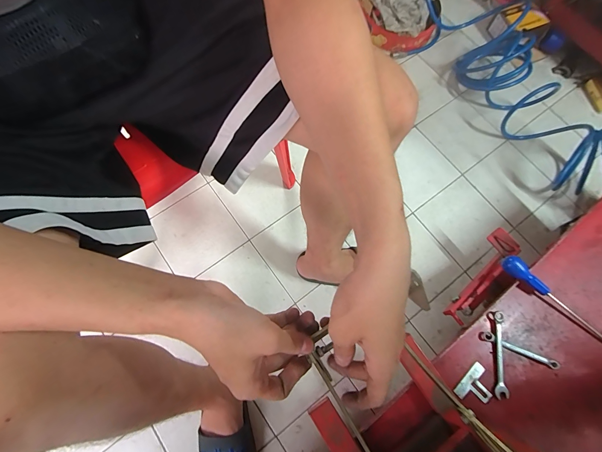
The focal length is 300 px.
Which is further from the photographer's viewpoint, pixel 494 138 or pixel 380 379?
pixel 494 138

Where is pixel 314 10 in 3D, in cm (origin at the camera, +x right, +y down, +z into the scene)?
(1.1, -16.9, 23.8)

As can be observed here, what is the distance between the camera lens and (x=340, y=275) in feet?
2.193

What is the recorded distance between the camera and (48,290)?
21.1 cm

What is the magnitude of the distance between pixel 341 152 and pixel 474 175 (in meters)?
0.782

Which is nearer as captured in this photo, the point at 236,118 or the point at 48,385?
the point at 48,385

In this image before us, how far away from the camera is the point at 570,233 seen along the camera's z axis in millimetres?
616

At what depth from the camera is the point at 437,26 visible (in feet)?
3.227

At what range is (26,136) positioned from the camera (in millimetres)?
306

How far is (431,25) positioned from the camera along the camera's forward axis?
96.6cm

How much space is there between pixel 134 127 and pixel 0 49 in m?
0.201

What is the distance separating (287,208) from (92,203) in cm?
51.4

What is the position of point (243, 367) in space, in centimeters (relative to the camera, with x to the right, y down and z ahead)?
(-4.6, 11.2, 24.1)

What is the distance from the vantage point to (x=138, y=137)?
0.445 m

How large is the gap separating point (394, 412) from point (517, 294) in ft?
1.065

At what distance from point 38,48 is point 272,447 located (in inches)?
29.22

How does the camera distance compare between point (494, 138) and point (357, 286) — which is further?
point (494, 138)

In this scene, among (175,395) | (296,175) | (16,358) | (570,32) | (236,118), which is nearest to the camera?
(16,358)

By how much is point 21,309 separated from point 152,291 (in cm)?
8.0

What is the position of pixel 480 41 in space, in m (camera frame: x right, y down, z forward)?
(0.595, -0.611, 1.005)

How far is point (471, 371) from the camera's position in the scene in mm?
538

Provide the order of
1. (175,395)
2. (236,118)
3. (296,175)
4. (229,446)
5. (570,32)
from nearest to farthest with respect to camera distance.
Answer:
(236,118), (175,395), (229,446), (296,175), (570,32)

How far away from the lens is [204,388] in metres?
0.529
